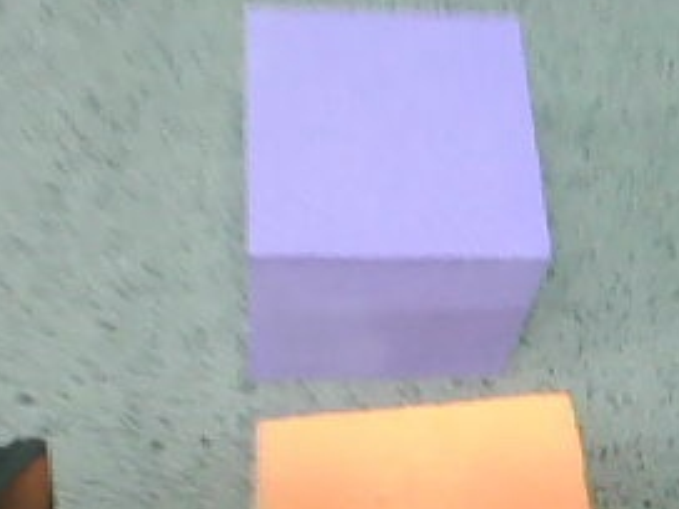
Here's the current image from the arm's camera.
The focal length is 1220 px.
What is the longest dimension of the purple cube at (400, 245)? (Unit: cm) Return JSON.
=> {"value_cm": 8.3}
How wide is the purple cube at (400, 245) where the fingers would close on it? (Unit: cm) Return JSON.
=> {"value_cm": 5.9}
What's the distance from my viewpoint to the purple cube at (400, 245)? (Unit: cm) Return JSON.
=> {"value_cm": 23.9}
